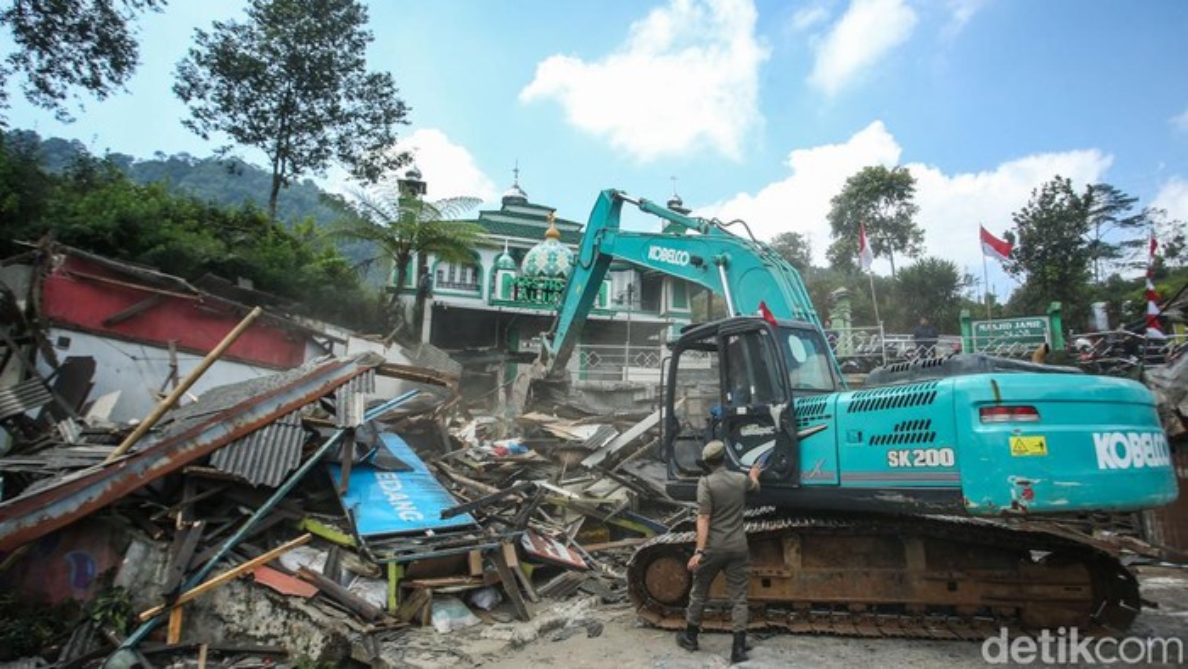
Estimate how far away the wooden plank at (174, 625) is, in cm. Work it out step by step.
Opposite edges: (177, 605), (172, 644)
True size ≈ 33.1 cm
Size in pixels = sqrt((177 - 172)^2 + (644 - 605)^2) = 39 px
Focal length ≈ 610 px
Distance from the camera = focal length * true size / size in pixels = 610 * 33.1 / 39 = 517.7 cm
